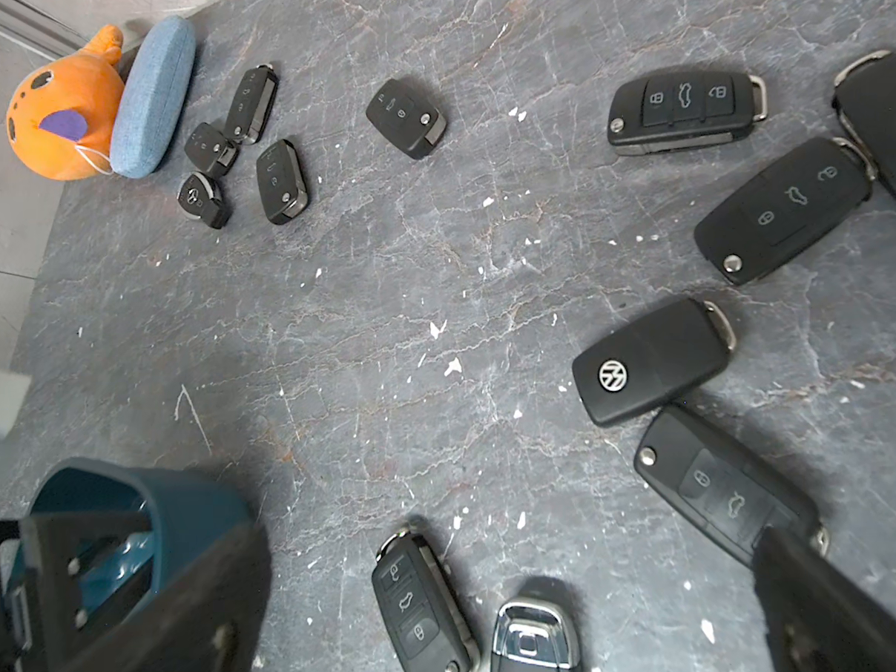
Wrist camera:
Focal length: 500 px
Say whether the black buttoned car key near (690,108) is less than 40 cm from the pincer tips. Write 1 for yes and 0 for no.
1

